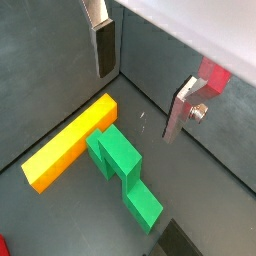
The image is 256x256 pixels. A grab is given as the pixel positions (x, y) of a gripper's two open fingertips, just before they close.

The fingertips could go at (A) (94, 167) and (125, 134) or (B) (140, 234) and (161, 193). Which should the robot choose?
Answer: A

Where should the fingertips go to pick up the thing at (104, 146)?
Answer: [[89, 165], [142, 150]]

